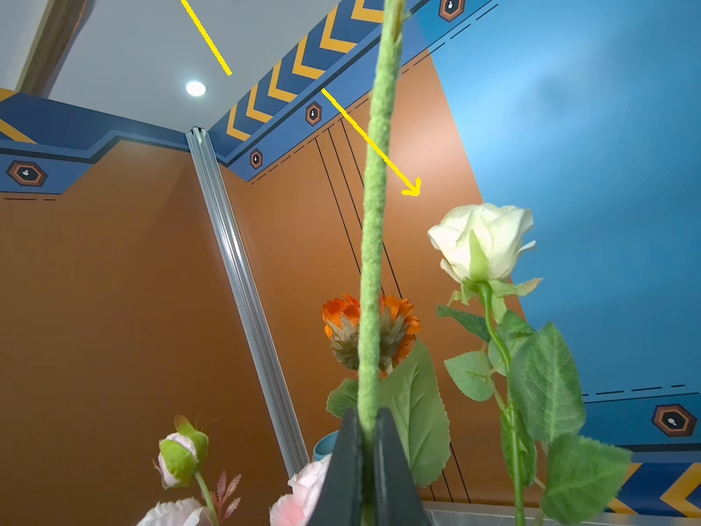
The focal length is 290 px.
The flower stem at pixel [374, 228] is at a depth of 0.08 m.
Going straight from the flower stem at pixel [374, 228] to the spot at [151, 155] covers 0.83 m.
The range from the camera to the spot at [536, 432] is 0.16 m.
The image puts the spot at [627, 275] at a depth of 0.40 m.
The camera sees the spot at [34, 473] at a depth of 0.46 m.
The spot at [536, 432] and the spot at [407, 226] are 0.43 m apart.
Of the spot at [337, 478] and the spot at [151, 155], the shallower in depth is the spot at [337, 478].
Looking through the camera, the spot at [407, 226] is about 0.57 m away.
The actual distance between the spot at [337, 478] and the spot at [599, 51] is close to 0.57 m.
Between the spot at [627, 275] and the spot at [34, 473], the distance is 0.89 m.
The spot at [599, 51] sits 0.38 m from the camera.
